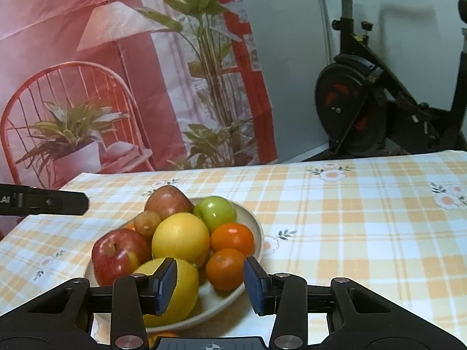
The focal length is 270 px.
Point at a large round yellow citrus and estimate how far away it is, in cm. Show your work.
Pixel: (180, 238)
Opposite edges: (155, 231), (210, 245)
Apparent size = sqrt((210 - 155)^2 + (245 - 231)^2) = 57 px
Actual size ≈ 5.3 cm
Depth = focal length * actual size / apparent size = 270 * 5.3 / 57 = 25.1 cm
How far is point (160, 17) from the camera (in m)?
0.672
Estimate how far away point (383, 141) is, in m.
1.024
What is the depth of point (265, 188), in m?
0.373
